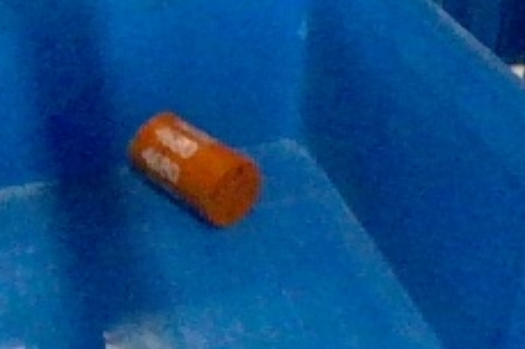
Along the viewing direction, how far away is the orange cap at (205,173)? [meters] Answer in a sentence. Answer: Seen from the camera, the orange cap at (205,173) lies at a depth of 0.545 m.
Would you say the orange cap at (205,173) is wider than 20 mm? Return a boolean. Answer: True
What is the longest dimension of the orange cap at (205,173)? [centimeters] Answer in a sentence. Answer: A ruler laid along the orange cap at (205,173) would read about 8.7 cm.
